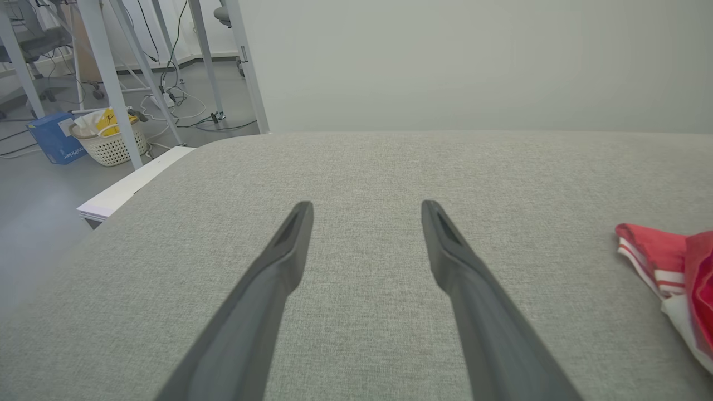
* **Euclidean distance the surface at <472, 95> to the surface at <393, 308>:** 559 millimetres
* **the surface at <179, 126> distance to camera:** 1497 millimetres
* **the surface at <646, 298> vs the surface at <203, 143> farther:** the surface at <203, 143>
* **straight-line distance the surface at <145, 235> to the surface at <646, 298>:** 432 millimetres
